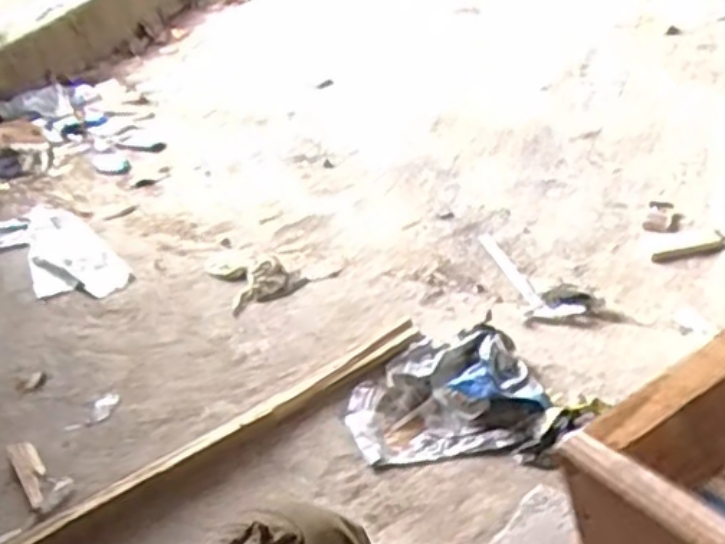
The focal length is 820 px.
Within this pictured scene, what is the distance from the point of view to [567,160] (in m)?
2.040

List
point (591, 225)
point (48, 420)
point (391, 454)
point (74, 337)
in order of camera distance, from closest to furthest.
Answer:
point (391, 454) → point (48, 420) → point (74, 337) → point (591, 225)

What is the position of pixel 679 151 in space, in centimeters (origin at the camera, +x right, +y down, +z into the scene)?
(76.8, -29.1, 201.2)

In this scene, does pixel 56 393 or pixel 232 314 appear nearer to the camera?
pixel 56 393

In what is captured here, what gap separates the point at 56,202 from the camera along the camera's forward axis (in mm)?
2069

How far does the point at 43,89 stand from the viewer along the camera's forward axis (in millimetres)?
2545

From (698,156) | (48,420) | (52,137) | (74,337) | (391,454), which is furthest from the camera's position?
(52,137)

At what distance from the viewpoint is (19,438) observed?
1.340 metres

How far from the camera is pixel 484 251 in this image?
168.1 centimetres

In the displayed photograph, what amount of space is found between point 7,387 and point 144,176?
2.782 feet

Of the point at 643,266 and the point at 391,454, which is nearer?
the point at 391,454

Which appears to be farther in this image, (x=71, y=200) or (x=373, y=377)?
(x=71, y=200)

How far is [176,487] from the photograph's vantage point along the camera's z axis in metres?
1.181

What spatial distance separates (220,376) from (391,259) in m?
0.477

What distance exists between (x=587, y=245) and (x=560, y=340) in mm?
365

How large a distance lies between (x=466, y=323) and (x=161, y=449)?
1.834ft

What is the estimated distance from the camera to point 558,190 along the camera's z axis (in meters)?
1.919

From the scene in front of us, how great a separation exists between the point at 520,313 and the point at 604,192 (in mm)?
529

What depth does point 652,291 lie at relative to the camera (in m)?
1.549

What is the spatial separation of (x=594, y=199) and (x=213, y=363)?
3.058ft

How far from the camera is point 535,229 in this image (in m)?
1.772

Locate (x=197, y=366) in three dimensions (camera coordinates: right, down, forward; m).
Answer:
(-0.292, 0.167, 1.445)

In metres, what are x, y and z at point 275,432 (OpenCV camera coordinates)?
(-0.134, 0.247, 1.259)
